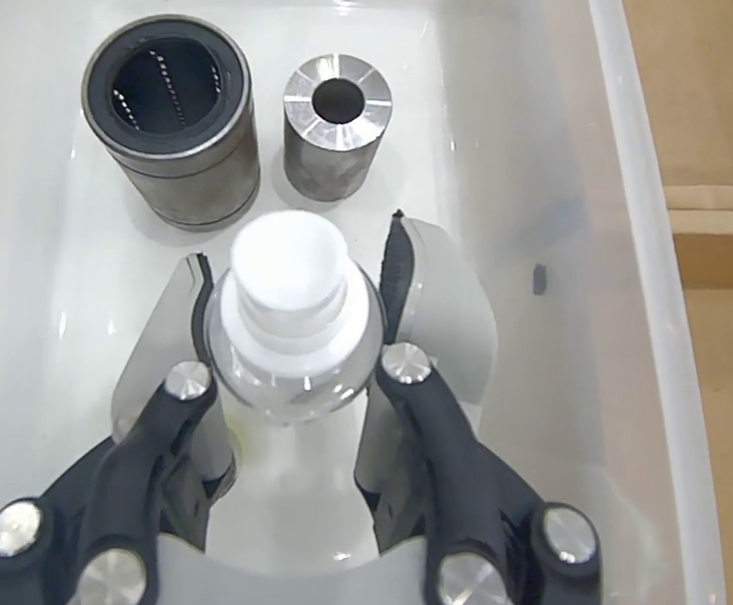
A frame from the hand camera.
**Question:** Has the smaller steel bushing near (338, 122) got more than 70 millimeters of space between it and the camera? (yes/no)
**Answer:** Yes.

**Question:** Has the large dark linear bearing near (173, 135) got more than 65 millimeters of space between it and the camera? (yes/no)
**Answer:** Yes.

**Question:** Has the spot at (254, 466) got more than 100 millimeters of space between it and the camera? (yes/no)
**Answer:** Yes.

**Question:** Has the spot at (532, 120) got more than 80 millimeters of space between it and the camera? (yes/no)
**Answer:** Yes.

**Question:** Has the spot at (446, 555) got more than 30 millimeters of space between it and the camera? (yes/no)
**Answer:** Yes.

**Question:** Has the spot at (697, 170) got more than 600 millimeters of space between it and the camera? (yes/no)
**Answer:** No.

